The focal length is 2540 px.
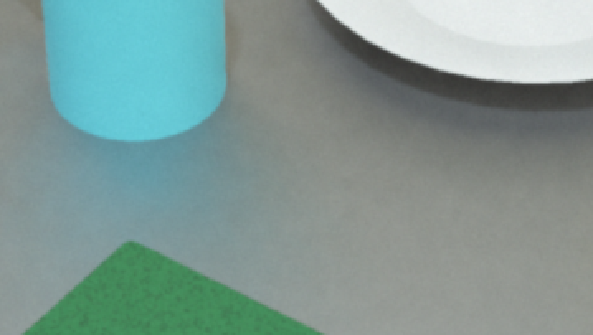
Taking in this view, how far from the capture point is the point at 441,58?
974 mm

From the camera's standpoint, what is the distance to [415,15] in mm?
1011

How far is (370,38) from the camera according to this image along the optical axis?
38.58 inches

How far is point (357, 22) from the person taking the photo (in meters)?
0.989

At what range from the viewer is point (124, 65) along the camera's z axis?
3.082 feet

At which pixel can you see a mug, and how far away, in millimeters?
(126, 20), 926 millimeters
